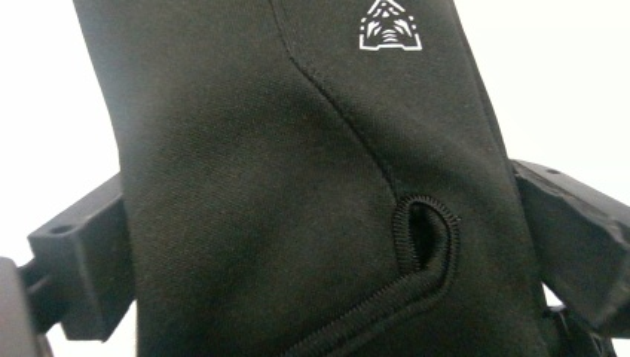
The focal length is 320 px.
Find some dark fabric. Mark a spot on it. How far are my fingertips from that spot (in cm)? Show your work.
Where the fingertips would meet: pixel (329, 164), depth ~ 10.8 cm
Dark fabric: pixel (286, 130), depth ~ 7.1 cm
Forward = object depth - fingertip depth = 7.1 - 10.8 = -3.7 cm
Right of the fingertips ~ -1.1 cm
Down from the fingertips ~ -0.6 cm
Total distance = sqrt(forward**2 + right**2 + down**2) = sqrt((-3.7)**2 + (-1.1)**2 + (-0.6)**2) = 3.9 cm
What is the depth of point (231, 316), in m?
0.065
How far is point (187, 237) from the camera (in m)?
0.065
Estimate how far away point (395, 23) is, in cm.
7.9
